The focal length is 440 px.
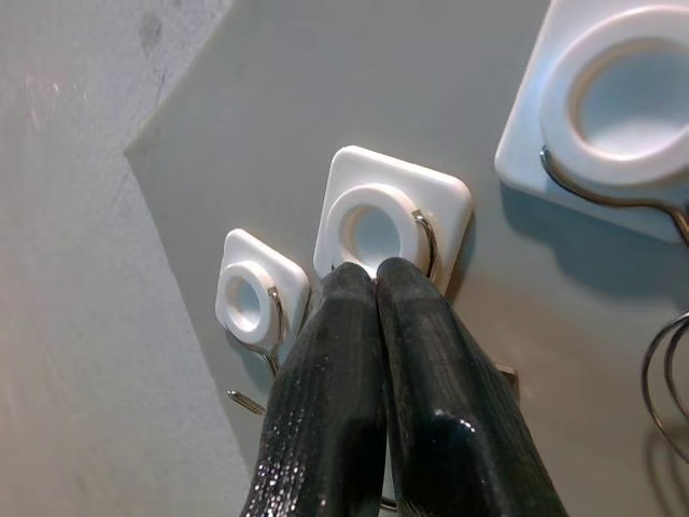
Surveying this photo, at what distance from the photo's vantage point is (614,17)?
0.082 m

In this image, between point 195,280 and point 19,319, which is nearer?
point 195,280

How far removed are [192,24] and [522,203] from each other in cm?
15.0

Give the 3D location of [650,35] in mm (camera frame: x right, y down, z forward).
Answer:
(55, -40, 79)

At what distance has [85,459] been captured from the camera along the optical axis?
1.153ft

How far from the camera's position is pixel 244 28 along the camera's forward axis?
156mm

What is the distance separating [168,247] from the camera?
0.214m

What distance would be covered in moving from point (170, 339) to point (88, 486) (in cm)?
22.5

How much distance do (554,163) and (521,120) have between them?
0.013 metres

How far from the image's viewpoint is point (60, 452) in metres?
0.394

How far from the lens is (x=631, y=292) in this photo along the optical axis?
91 mm

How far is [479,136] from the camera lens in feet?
0.358

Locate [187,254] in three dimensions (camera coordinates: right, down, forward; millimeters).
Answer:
(-74, -1, 204)

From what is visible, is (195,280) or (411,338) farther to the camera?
(195,280)

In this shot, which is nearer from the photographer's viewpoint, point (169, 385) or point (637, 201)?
point (637, 201)

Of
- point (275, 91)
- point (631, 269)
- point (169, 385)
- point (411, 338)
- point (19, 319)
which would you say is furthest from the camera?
point (19, 319)

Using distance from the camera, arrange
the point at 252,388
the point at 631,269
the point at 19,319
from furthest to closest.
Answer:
the point at 19,319 > the point at 252,388 > the point at 631,269

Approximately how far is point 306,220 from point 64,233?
0.229 metres

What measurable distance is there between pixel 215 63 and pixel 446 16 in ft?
0.319

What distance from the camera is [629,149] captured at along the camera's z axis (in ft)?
0.278

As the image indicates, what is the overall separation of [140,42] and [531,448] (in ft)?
0.735

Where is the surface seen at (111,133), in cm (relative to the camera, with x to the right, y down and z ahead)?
(-12.5, -6.6, 23.2)

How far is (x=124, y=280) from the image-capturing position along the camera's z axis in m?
0.252
